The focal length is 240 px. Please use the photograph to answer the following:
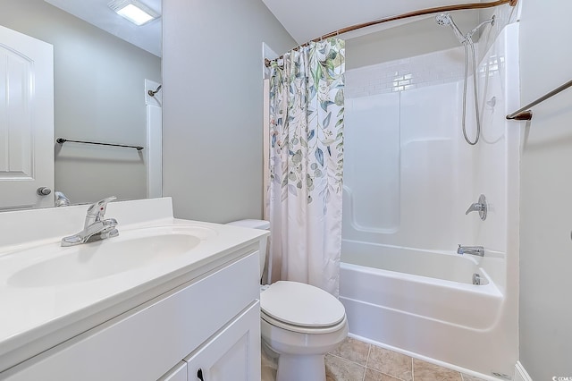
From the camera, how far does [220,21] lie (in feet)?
4.41

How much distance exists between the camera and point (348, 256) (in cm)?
225

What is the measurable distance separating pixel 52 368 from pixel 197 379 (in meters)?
0.33

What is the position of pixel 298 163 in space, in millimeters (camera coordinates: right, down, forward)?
(78, -177, 1557)

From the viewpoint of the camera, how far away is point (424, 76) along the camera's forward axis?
2.00 metres

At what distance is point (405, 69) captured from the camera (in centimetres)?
207

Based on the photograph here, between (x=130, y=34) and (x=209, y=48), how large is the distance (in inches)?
15.7

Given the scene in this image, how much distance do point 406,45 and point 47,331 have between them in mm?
2619

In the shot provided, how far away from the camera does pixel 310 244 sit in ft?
4.95

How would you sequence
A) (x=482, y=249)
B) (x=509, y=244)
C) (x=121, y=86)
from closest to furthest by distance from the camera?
(x=121, y=86), (x=509, y=244), (x=482, y=249)

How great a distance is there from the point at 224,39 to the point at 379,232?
1.89m

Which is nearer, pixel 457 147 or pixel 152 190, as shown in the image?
pixel 152 190

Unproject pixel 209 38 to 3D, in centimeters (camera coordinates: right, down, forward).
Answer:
(-41, -81, 127)

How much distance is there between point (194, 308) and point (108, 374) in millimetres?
183

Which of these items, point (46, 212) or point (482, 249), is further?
point (482, 249)

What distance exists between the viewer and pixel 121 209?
2.93 ft

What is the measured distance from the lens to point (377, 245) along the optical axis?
2.15m

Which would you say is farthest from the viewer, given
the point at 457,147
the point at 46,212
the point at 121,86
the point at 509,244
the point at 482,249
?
the point at 457,147

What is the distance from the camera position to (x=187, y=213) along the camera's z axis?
1170mm

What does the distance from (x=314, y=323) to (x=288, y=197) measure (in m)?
0.79

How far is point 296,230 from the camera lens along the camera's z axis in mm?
1561

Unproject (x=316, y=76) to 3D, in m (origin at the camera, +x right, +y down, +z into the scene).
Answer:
(0.19, -0.71, 1.49)

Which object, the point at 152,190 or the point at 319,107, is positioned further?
the point at 319,107
